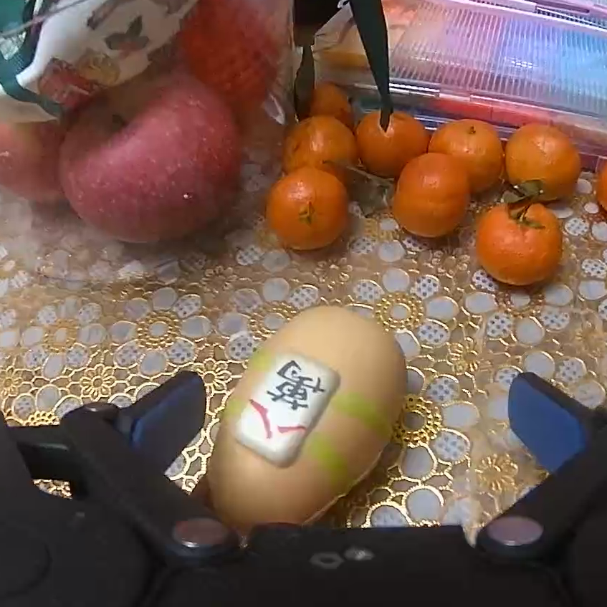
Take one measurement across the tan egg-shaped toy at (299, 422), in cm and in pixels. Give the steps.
True size: about 4.5 cm
Endpoints: (235, 385), (374, 465)
Apparent size = sqrt((374 - 235)^2 + (465 - 385)^2) = 160 px
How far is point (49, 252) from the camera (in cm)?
23.7
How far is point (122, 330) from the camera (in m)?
0.206
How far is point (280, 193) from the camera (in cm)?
21.3
